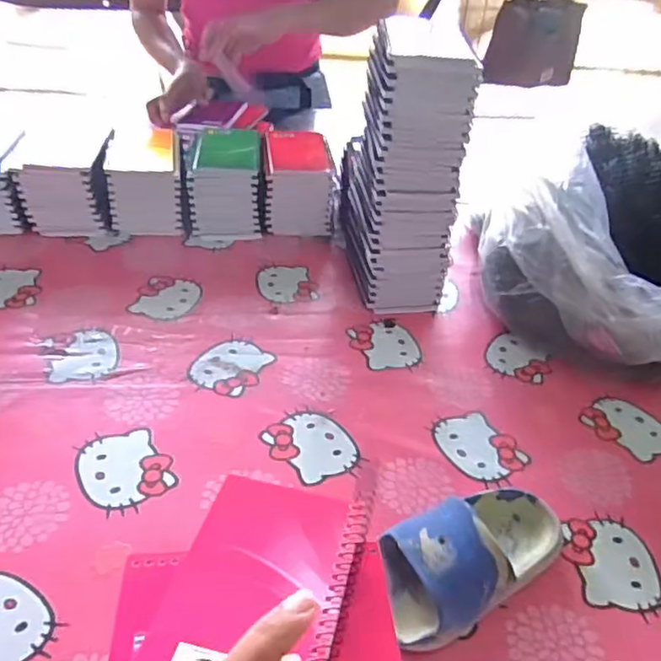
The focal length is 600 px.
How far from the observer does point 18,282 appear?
2.313 feet

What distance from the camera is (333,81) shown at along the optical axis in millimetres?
1303

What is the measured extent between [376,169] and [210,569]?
442 millimetres

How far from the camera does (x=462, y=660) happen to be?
1.379 feet

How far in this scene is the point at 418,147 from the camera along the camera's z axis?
1.996ft

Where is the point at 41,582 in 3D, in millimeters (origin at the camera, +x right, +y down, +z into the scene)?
(-207, 180, 433)

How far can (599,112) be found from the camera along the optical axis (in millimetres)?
1480

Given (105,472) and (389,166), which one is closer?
(105,472)

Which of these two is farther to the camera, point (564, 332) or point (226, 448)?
point (564, 332)

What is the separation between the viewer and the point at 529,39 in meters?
1.75

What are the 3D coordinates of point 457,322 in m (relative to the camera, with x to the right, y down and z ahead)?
(0.151, -0.010, 0.720)

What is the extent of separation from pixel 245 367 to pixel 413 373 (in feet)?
0.58

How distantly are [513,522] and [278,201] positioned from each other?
1.648ft

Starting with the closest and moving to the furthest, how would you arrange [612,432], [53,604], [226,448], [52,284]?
1. [53,604]
2. [226,448]
3. [612,432]
4. [52,284]

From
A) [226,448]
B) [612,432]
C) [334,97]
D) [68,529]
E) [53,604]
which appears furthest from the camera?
[334,97]

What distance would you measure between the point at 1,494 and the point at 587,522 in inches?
19.08

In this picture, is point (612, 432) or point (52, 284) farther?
point (52, 284)

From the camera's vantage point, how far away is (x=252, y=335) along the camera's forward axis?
669 mm

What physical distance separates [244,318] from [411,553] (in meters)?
0.35

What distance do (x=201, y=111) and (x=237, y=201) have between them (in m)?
0.33

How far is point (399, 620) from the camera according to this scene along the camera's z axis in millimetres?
423

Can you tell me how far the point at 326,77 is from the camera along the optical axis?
1298 mm

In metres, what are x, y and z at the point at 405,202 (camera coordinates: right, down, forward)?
(0.080, -0.136, 0.641)
